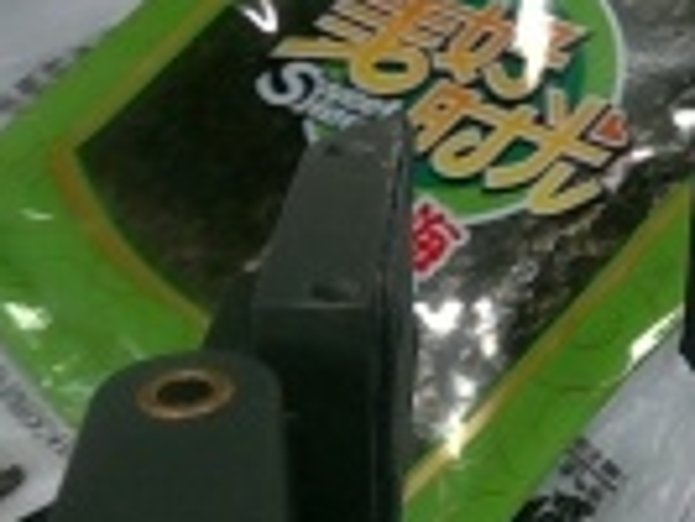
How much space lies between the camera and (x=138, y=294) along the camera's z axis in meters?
0.17

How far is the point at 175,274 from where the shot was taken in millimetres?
174

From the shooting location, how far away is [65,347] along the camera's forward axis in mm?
179

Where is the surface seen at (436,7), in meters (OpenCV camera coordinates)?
(0.015, -0.041, 0.182)

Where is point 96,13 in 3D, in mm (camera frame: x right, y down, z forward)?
(-47, -48, 221)

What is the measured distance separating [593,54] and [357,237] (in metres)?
0.10

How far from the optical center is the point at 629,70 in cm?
16.6

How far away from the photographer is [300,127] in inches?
7.13

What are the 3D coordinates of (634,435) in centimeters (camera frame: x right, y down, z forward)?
(4.2, 2.5, 16.2)

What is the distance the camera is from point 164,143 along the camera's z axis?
0.611 ft

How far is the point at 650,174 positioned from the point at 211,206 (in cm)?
6.7

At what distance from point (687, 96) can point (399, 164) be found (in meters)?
0.08

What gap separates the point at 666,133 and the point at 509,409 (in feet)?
0.15

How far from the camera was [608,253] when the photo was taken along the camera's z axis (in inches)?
6.13

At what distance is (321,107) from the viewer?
0.18m

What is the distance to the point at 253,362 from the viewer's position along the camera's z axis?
76mm
